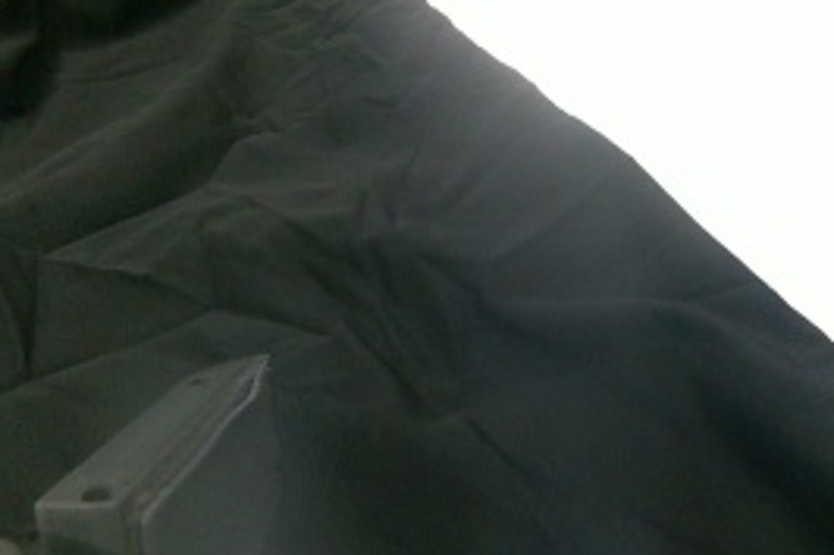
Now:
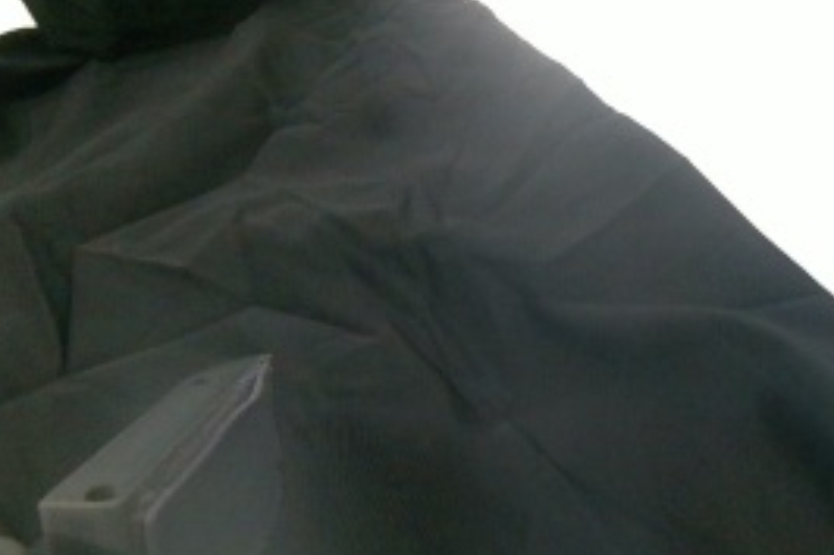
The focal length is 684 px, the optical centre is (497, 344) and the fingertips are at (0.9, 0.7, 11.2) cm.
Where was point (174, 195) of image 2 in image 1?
[137, 205]
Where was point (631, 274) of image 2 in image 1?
[577, 268]
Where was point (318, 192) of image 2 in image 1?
[277, 198]
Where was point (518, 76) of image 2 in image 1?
[473, 82]
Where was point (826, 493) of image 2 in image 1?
[774, 483]
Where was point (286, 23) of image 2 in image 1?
[250, 33]
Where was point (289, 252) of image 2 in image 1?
[248, 256]
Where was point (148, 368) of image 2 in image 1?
[111, 372]
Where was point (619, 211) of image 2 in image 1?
[566, 208]
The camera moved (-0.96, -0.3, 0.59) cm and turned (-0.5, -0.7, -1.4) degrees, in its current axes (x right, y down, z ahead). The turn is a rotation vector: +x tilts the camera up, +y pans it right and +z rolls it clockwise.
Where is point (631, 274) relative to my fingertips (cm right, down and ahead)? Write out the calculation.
Match in image 1: (577, 268)
Lens distortion: small
With the camera's turn undone = (577, 268) rotated by (0.5, 0.7, 1.4) degrees = (587, 264)
Shift in x = 587 - 631 = -44 px
Pixels from centre = 587 - 497 = 90 px
Depth = (focal length * move right - pixels from centre * move ahead) / shift = (684 * (-0.96) - 90 * 0.59) / (-44) = (-656.64 - 53.1) / (-44) = -709.74 / (-44) = 16.1 cm
Right of the camera = (x - centre x) * depth / focal length = (631 - 497) * 16.1 / 684 = 3.2 cm
Down from the camera = (y - centre y) * depth / focal length = (274 - 344) * 16.1 / 684 = -1.6 cm
Offset = (right, down, depth) - fingertips = (3.2, -1.6, 16.1) - (0.9, 0.7, 11.2) = (2.3, -2.3, 4.9) cm
Is that point where the fingertips would close? no
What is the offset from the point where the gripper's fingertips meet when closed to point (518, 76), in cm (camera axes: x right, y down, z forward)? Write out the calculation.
Match in image 1: (473, 82)
Lens distortion: small
With the camera's turn undone = (473, 82) rotated by (0.5, 0.7, 1.4) degrees = (488, 75)
Shift in x = 488 - 518 = -30 px
Pixels from centre = 488 - 497 = -9 px
Depth = (focal length * move right - pixels from centre * move ahead) / shift = (684 * (-0.96) - (-9) * 0.59) / (-30) = (-656.64 - (-5.31)) / (-30) = -651.33 / (-30) = 21.7 cm
Right of the camera = (x - centre x) * depth / focal length = (518 - 497) * 21.7 / 684 = 0.7 cm
Down from the camera = (y - centre y) * depth / focal length = (76 - 344) * 21.7 / 684 = -8.5 cm
Offset = (right, down, depth) - fingertips = (0.7, -8.5, 21.7) - (0.9, 0.7, 11.2) = (-0.2, -9.2, 10.5) cm
Is that point where the fingertips would close? no
